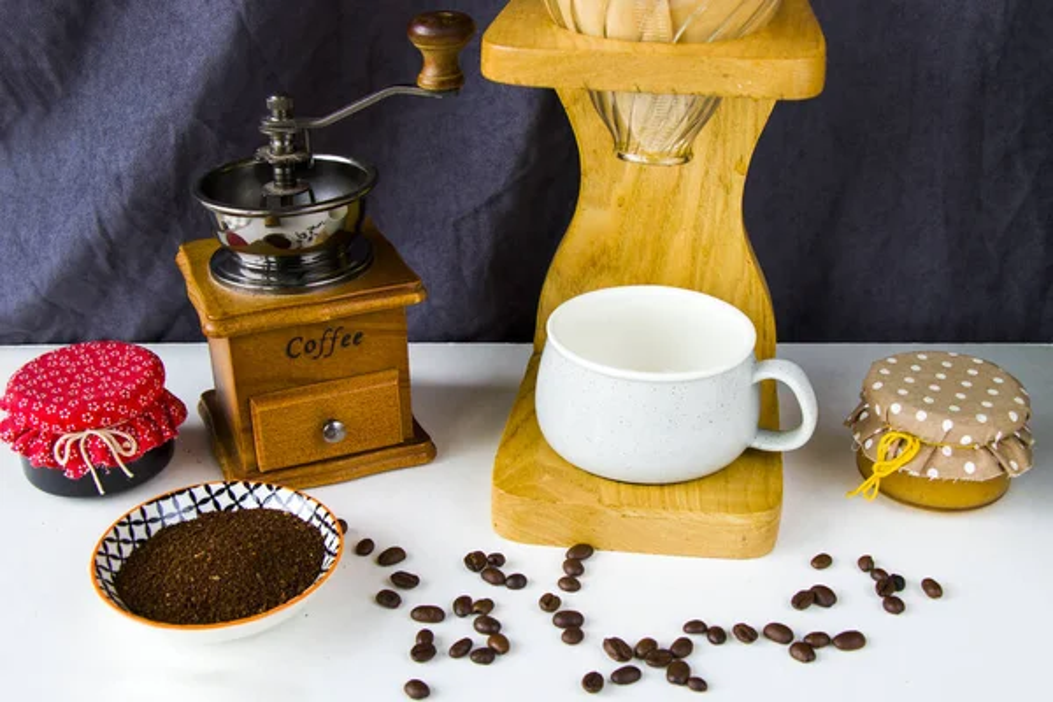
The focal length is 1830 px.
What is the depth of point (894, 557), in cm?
79.3
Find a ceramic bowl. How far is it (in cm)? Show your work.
Pixel: (193, 509)
Opposite edges: (90, 565), (341, 532)
Size in the image = √((341 - 90)² + (565 - 532)²) = 253 px
Physical size ≈ 10.9 cm
Distance = focal length × physical size / size in the image = 1830 × 10.9 / 253 = 78.8 cm
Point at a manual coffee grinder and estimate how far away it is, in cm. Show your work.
Pixel: (311, 297)
Opposite edges: (283, 483), (413, 20)
Size in the image = √((413 - 283)² + (483 - 20)²) = 481 px
Physical size ≈ 21.6 cm
Distance = focal length × physical size / size in the image = 1830 × 21.6 / 481 = 82.2 cm
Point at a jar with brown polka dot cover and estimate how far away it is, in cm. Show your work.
Pixel: (939, 430)
Opposite edges: (846, 425), (1029, 432)
Size in the image = √((1029 - 846)² + (432 - 425)²) = 183 px
Physical size ≈ 8.1 cm
Distance = focal length × physical size / size in the image = 1830 × 8.1 / 183 = 81.0 cm
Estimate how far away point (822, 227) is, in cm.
95.5
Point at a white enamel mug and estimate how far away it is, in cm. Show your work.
Pixel: (659, 385)
Opposite edges: (539, 371), (816, 406)
Size in the image = √((816 - 539)² + (406 - 371)²) = 279 px
Physical size ≈ 12.1 cm
Distance = focal length × physical size / size in the image = 1830 × 12.1 / 279 = 79.4 cm
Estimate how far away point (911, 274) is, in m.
0.970
